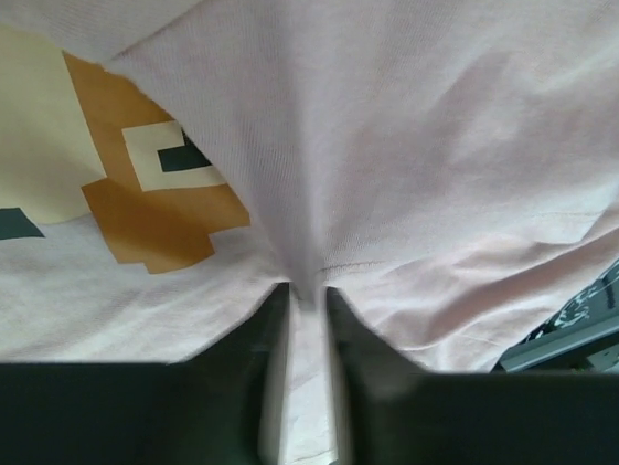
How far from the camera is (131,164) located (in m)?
0.110

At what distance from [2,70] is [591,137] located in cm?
16.7

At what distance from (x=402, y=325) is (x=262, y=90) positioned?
0.141 m

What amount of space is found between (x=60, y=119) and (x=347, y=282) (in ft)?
0.332

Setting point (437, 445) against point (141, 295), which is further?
point (141, 295)

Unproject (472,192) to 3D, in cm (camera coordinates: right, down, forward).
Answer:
(5.3, -1.3, 14.0)

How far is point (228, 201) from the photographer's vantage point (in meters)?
0.125

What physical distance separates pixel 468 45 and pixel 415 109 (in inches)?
0.81

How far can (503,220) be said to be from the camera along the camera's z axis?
15.4 centimetres

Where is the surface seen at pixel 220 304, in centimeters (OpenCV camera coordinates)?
(-3.2, 2.6, 15.5)

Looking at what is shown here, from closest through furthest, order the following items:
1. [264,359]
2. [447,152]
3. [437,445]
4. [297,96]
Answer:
[437,445] → [264,359] → [297,96] → [447,152]

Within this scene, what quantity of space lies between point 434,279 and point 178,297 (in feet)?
0.361

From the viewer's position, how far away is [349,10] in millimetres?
96

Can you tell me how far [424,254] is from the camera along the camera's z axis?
15.5 centimetres

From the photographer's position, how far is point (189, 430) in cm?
4.0

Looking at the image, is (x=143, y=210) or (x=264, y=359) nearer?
(x=264, y=359)

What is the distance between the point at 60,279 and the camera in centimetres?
12.5

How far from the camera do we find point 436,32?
0.348 feet

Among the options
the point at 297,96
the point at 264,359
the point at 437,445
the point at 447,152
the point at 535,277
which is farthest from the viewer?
the point at 535,277

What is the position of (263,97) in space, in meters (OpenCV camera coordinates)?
(-0.011, -0.032, 0.102)

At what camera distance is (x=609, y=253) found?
7.93 inches

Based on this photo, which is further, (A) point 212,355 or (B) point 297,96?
(B) point 297,96
